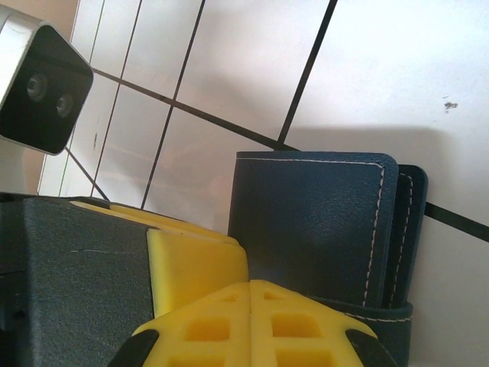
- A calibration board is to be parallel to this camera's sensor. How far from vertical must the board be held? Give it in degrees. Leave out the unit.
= 46
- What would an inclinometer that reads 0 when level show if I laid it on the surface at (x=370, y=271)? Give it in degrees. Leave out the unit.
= 4
